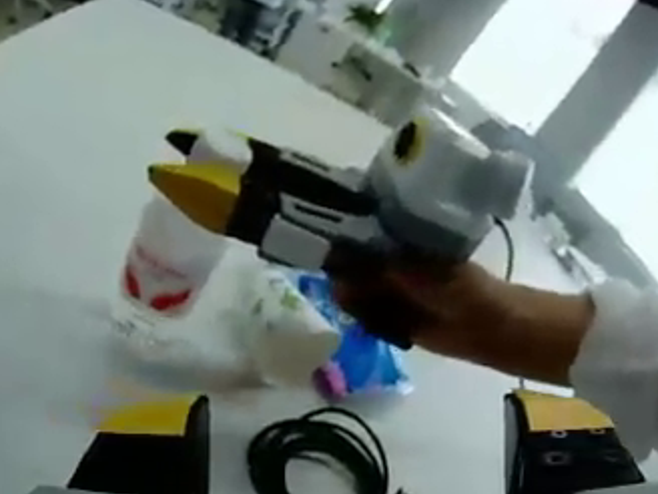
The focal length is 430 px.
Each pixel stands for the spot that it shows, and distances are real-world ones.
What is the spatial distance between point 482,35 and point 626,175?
2626 millimetres

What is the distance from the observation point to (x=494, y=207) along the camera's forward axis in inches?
8.42

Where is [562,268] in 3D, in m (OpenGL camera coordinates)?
(0.798, -0.083, -1.303)

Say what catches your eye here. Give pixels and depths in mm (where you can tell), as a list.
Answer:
- white table [1,167]: 313 mm
- clear bottle [165,270]
- blue packet [362,364]: 388 mm
- coiled black cable [321,468]
- crumpled white wrapper [271,328]: 321 mm

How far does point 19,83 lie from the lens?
0.404m

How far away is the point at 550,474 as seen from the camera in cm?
6.7

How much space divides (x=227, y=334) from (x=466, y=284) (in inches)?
8.23

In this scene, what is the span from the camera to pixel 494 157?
0.669 feet

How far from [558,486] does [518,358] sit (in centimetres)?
20.2

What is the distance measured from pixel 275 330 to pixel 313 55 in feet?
10.131

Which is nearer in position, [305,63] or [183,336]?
[183,336]

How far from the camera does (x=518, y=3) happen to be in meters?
3.702

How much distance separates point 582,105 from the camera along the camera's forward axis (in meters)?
2.757

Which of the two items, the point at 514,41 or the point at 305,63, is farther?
the point at 514,41

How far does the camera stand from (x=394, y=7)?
17.642 ft

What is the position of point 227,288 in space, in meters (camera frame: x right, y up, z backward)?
(-0.096, -0.040, -0.397)

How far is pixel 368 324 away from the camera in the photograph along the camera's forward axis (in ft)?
0.887

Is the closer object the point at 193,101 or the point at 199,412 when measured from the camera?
the point at 199,412
